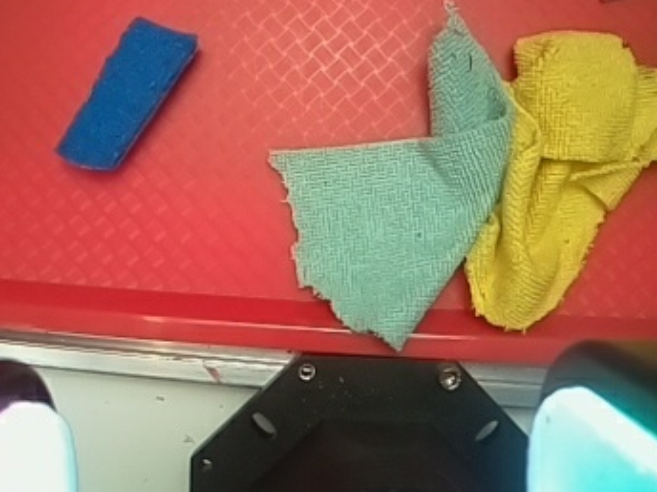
depth of the blue sponge at x=128, y=94: 25 cm.
the spot at x=41, y=128 camera distance: 27 cm.
depth at the spot at x=14, y=182: 27 cm.
lens-to-spot at x=430, y=229 distance: 26 cm.
the spot at x=277, y=25 depth: 27 cm.
the spot at x=432, y=431 camera range: 26 cm.
depth reading for the spot at x=547, y=323: 28 cm.
